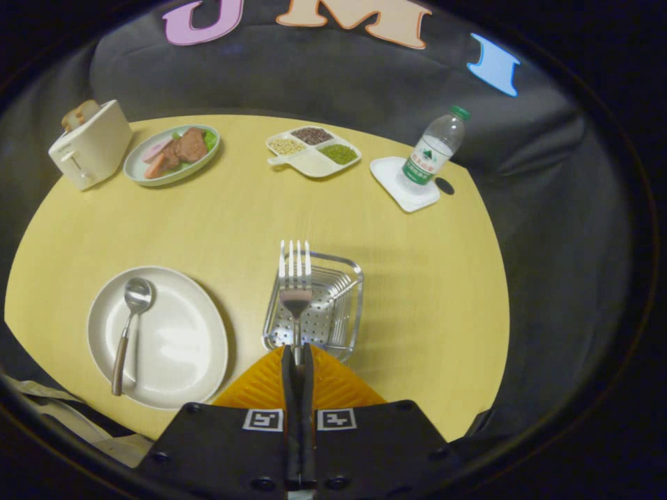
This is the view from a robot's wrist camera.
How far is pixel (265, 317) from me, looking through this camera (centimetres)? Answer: 25.1 centimetres, roughly.
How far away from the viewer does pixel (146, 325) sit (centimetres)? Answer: The camera is 19.8 centimetres from pixel (146, 325).
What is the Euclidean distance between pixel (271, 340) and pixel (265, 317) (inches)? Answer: 1.3 inches or so.
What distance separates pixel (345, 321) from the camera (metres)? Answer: Maybe 0.263 metres.
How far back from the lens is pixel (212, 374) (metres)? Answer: Its depth is about 0.192 metres.
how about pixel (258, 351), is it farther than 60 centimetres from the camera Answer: no
